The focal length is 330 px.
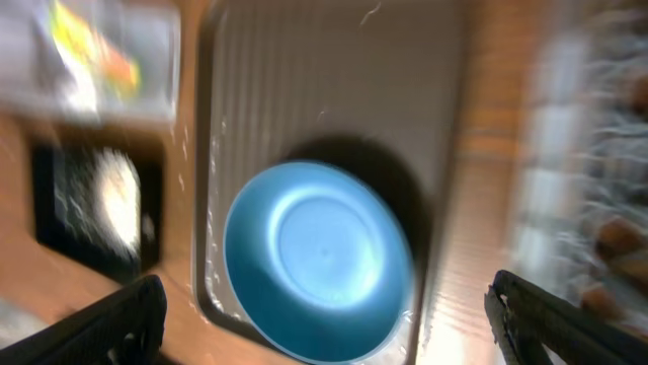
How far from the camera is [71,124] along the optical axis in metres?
0.516

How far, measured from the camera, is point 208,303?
17.51 inches

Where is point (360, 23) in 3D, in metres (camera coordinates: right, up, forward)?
(0.038, 0.148, 0.309)

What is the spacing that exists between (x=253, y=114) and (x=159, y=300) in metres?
0.301

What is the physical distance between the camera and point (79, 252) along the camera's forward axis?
54.4 centimetres

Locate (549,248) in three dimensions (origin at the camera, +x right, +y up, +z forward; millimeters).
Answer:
(186, -55, 266)

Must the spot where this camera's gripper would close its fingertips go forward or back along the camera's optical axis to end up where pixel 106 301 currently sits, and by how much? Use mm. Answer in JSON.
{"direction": "back", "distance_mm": 19}

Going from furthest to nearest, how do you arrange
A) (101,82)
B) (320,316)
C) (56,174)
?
(56,174)
(101,82)
(320,316)

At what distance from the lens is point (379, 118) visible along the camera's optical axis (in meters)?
0.314

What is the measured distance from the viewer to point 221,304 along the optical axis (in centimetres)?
43.5

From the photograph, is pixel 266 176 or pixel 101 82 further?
pixel 101 82

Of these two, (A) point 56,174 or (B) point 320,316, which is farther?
(A) point 56,174

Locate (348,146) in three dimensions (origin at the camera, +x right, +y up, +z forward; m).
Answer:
(0.028, 0.035, 0.331)

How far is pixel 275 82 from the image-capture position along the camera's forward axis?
1.166 feet

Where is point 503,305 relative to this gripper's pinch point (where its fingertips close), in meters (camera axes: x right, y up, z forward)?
(0.049, 0.001, -0.007)

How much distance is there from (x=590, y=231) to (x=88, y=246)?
656 millimetres

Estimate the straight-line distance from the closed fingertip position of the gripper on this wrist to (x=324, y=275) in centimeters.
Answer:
27.4

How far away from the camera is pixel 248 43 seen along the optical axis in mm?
363

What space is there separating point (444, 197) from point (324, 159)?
0.406 feet

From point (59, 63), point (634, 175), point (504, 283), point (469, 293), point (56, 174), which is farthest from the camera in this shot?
point (56, 174)

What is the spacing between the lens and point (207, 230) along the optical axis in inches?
16.83

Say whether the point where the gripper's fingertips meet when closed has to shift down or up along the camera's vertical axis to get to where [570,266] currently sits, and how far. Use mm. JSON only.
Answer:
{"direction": "down", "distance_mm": 32}

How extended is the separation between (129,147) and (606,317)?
1.848 ft

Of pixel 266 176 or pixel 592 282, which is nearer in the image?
pixel 592 282

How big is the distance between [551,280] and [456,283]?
7.5 cm

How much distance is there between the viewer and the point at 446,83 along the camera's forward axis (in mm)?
286

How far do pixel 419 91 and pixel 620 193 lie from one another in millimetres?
167
